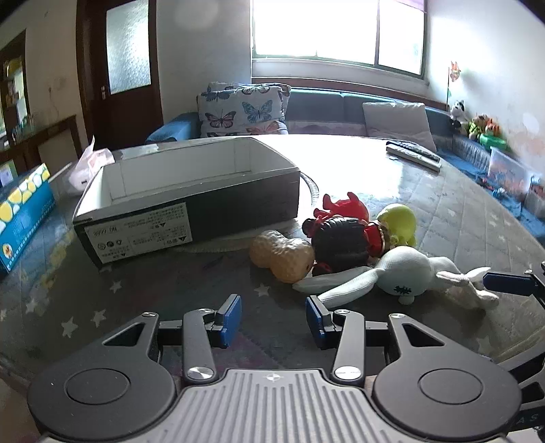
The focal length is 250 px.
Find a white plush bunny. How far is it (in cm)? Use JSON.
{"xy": [404, 273], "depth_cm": 20.4}
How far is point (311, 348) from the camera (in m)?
0.192
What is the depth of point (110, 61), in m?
1.641
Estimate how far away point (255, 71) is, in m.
2.122
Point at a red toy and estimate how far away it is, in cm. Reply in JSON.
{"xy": [345, 208], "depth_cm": 27.9}
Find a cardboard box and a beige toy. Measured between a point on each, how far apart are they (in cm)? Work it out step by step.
Cardboard box: at (203, 189), depth ≈ 25.6 cm
Beige toy: at (290, 257), depth ≈ 22.4 cm
Offset in the image plane ≈ 11.2 cm
Depth offset = 25.6 - 22.4 = 3.2 cm
Total distance = √(offset in the image plane² + depth offset²) = √(11.2² + 3.2²) = 11.6 cm
